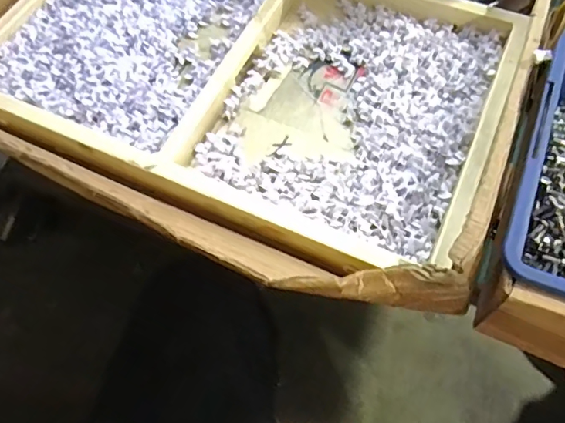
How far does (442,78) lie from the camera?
11.60 inches

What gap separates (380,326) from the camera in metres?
0.989

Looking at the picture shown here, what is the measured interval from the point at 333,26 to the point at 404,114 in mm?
90

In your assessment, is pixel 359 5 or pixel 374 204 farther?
pixel 359 5

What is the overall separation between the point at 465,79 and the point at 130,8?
8.79 inches

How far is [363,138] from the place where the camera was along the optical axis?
0.284 m

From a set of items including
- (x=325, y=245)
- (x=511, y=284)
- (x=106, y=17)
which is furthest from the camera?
(x=106, y=17)

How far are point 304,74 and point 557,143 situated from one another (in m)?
0.157

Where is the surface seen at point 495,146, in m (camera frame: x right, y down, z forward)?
(0.104, -0.032, 0.234)

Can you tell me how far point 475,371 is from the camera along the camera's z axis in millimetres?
943

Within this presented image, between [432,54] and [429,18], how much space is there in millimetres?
39

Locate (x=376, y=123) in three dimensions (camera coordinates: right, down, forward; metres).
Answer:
(0.056, -0.052, 0.286)

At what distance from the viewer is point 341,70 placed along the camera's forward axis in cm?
31.7

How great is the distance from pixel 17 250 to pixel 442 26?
42.89 inches

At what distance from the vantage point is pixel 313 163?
28.3 centimetres

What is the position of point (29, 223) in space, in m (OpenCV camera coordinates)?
(-0.559, 0.023, 1.119)

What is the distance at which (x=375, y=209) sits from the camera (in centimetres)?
26.6

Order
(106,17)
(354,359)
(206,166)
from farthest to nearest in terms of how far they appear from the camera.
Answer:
(354,359)
(106,17)
(206,166)

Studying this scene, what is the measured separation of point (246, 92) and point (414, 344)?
0.796 m

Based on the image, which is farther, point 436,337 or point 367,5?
point 436,337

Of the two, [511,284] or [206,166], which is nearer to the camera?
[511,284]

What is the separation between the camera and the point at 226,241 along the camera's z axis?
259 mm

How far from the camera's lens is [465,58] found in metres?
0.299
